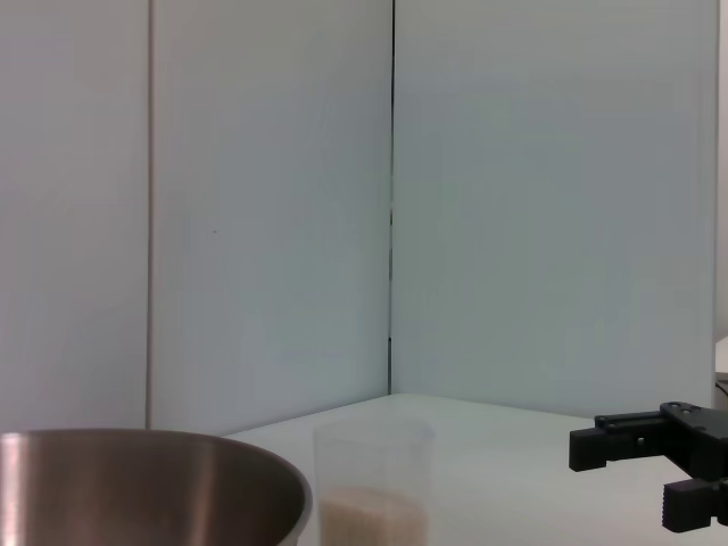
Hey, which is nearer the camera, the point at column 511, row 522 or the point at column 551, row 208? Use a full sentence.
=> In this photo, of the point at column 511, row 522 and the point at column 551, row 208, the one closer to the camera is the point at column 511, row 522.
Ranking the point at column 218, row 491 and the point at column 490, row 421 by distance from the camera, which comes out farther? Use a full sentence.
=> Between the point at column 218, row 491 and the point at column 490, row 421, the more distant from the lens is the point at column 490, row 421.
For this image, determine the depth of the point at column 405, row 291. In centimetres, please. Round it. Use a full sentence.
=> The z-distance from the camera to the point at column 405, row 291 is 93 cm.
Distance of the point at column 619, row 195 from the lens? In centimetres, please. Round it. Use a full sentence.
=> From the lens, the point at column 619, row 195 is about 76 cm away.
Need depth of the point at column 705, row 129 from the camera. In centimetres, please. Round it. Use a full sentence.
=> The point at column 705, row 129 has a depth from the camera of 71 cm.
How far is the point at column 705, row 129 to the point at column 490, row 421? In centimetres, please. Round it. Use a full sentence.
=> The segment joining the point at column 705, row 129 and the point at column 490, row 421 has a length of 38 cm.
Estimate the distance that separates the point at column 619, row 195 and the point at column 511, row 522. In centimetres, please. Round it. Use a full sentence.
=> In the real scene, the point at column 619, row 195 and the point at column 511, row 522 are separated by 43 cm, point to point.
